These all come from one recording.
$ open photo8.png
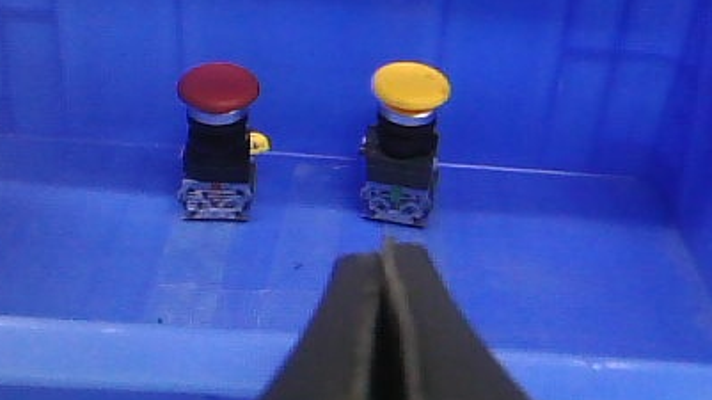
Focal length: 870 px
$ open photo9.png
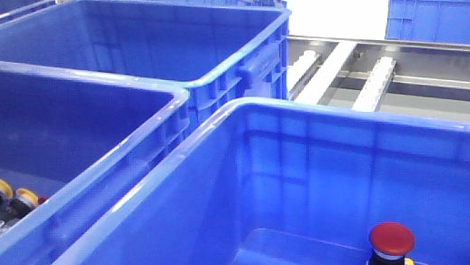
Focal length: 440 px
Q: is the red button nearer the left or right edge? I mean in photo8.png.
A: left
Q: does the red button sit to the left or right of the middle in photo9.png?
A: right
